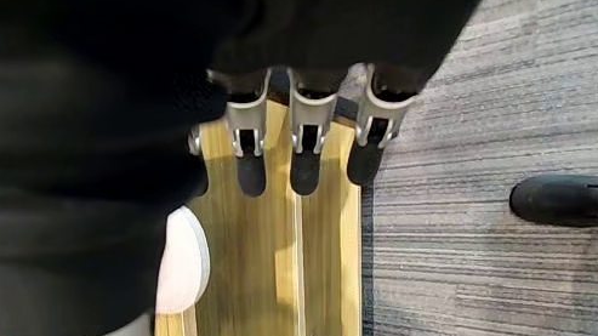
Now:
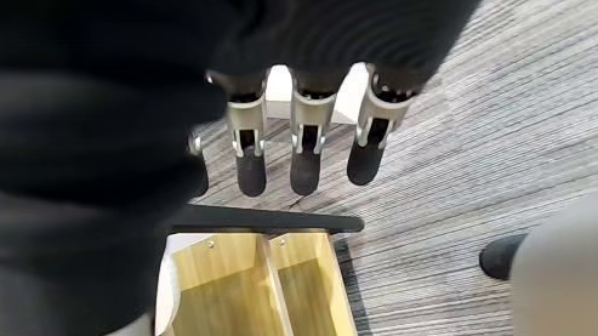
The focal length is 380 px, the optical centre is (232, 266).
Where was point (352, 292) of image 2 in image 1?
[365, 206]
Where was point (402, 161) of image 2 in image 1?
[462, 64]
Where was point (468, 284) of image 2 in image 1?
[489, 218]
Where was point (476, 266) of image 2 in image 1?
[504, 200]
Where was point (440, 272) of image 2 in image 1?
[464, 200]
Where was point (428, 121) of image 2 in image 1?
[507, 20]
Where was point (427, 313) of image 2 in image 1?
[436, 241]
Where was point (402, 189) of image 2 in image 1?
[452, 98]
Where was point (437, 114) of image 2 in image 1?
[519, 13]
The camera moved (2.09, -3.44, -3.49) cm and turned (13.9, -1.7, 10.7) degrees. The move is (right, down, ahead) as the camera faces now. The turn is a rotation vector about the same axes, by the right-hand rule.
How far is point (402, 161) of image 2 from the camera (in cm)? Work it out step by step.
Same point in image 1: (462, 64)
Lens distortion: small
Without the rotation = (462, 64) rotated by (-13.9, 1.7, -10.7) degrees = (423, 133)
Shift in y = 133 - 161 = -28 px
Pixels from centre = 133 - 266 = -133 px
Depth = (focal length × move down - pixels from centre × move ahead) / shift = (380 × (-3.44) - (-133) × (-3.49)) / (-28) = (-1307.2 - 464.17) / (-28) = -1771.37 / (-28) = 63.3 cm
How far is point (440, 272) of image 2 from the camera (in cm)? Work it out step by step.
Same point in image 1: (464, 200)
Lens distortion: small
Without the rotation = (464, 200) rotated by (-13.9, 1.7, -10.7) degrees = (466, 249)
Shift in x = 466 - 440 = 26 px
Pixels from centre = 466 - 232 = 234 px
Depth = (focal length × move right - pixels from centre × move ahead) / shift = (380 × 2.09 - 234 × (-3.49)) / 26 = (794.2 - (-816.66)) / 26 = 1610.86 / 26 = 62.0 cm
